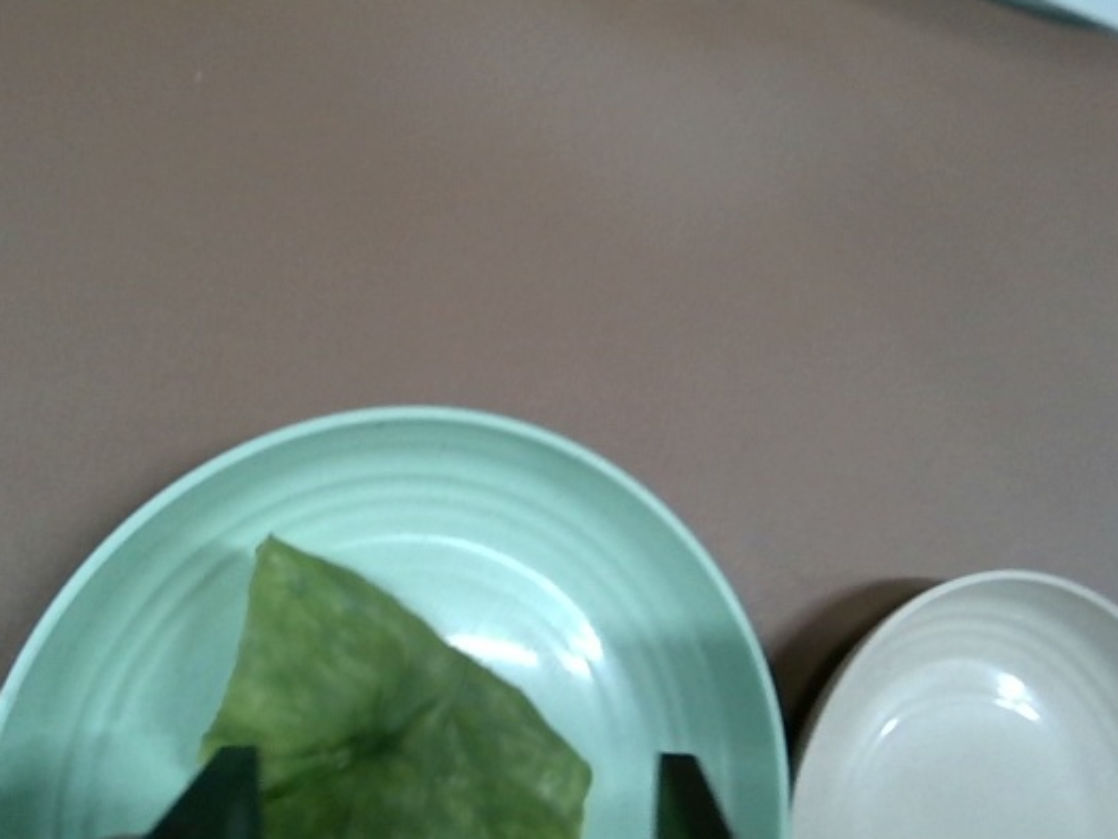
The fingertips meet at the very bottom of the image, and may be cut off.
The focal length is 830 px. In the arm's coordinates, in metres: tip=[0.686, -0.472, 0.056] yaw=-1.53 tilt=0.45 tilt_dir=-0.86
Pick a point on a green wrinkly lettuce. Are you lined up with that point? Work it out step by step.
Green wrinkly lettuce: pixel (420, 791)
Going straight down, the gripper lands at: (412, 777)
Gap right in the picture ≈ 0.002 m
Gap up in the picture ≈ -0.004 m
Picture right, in the arm's axes = (cos(yaw), sin(yaw)) = (cos(-1.53), sin(-1.53)) = (0.041, -0.999)
Picture up, in the arm's axes = (-sin(yaw), cos(yaw)) = (0.999, 0.041)
Move = gap right × picture right + gap up × picture up = 0.002 × (0.041, -0.999) + (-0.004) × (0.999, 0.041) = (-0.004, -0.002) m
New position = tip + move = (0.686, -0.472) + (-0.004, -0.002) = (0.682, -0.474) m
Distance to move = √((-0.004)² + (-0.002)²) = 0.004 m
Lined up (within 0.02 m)? 0.004 < 0.02, so yes
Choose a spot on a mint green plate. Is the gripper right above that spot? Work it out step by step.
Mint green plate: pixel (514, 537)
Going straight down, the gripper lands at: (412, 777)
Gap right in the picture ≈ 0.030 m
Gap up in the picture ≈ 0.060 m
Picture right, in the arm's axes = (cos(yaw), sin(yaw)) = (cos(-1.53), sin(-1.53)) = (0.041, -0.999)
Picture up, in the arm's axes = (-sin(yaw), cos(yaw)) = (0.999, 0.041)
Move = gap right × picture right + gap up × picture up = 0.030 × (0.041, -0.999) + 0.060 × (0.999, 0.041) = (0.061, -0.028) m
New position = tip + move = (0.686, -0.472) + (0.061, -0.028) = (0.747, -0.500) m
Distance to move = √(0.061² + (-0.028)²) = 0.067 m
Lined up (within 0.02 m)? 0.067 ≥ 0.02, so no
